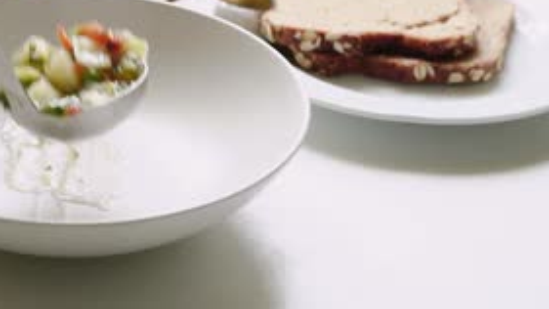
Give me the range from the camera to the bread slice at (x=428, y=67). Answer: In this image, the depth of the bread slice at (x=428, y=67) is roughly 1069 mm.
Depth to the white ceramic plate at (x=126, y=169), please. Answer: The white ceramic plate at (x=126, y=169) has a depth from the camera of 1000 mm.
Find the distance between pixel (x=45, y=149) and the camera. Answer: In camera coordinates, pixel (x=45, y=149) has a depth of 1003 mm.
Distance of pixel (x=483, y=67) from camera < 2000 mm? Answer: yep
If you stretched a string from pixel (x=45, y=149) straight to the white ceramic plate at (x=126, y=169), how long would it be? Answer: The straight-line distance between pixel (x=45, y=149) and the white ceramic plate at (x=126, y=169) is 37 mm.
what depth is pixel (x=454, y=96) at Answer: In this image, the depth of pixel (x=454, y=96) is roughly 1066 mm.
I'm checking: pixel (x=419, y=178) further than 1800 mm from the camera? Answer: nope
